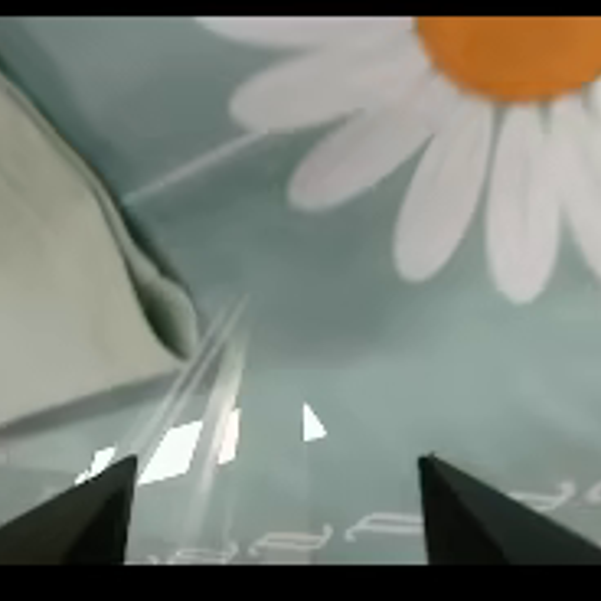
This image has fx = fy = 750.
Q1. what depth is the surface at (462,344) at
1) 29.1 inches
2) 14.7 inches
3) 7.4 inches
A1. 3

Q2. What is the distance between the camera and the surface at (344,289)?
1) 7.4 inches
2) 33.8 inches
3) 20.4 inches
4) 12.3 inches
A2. 1

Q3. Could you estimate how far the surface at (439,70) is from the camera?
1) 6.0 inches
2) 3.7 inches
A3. 1

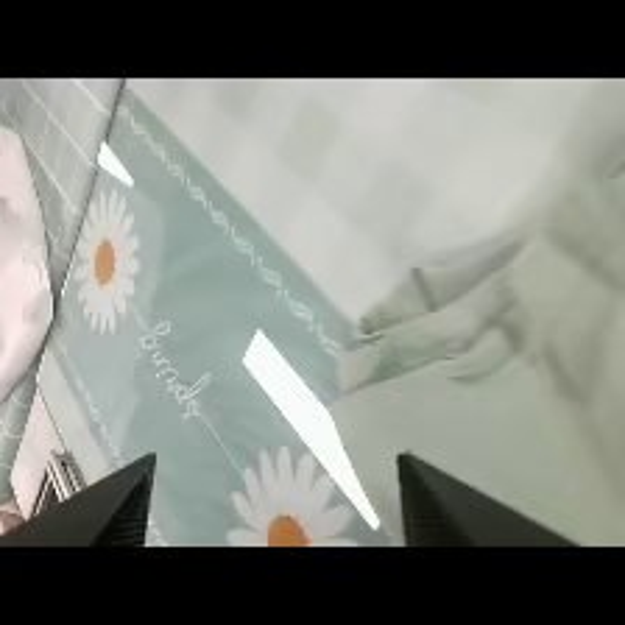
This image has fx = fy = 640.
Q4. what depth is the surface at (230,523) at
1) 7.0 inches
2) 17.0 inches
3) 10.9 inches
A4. 2

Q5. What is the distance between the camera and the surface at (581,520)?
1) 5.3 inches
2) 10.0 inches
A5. 2

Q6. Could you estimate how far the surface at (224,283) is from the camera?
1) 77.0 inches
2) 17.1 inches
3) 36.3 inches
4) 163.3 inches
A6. 2

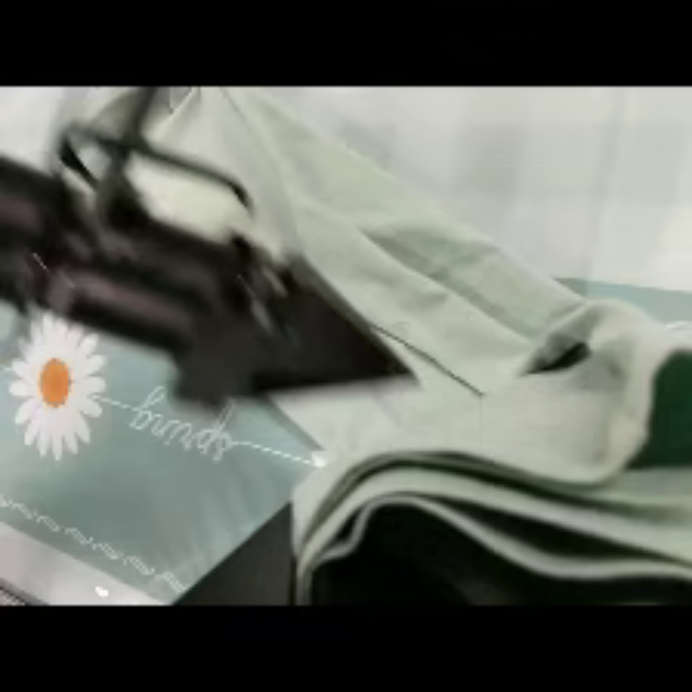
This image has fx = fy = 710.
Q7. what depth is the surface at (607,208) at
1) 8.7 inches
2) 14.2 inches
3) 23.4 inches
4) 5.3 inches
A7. 2

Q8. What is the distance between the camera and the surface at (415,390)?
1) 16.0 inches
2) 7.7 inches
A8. 1

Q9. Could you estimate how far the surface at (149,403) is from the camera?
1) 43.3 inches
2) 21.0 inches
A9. 2

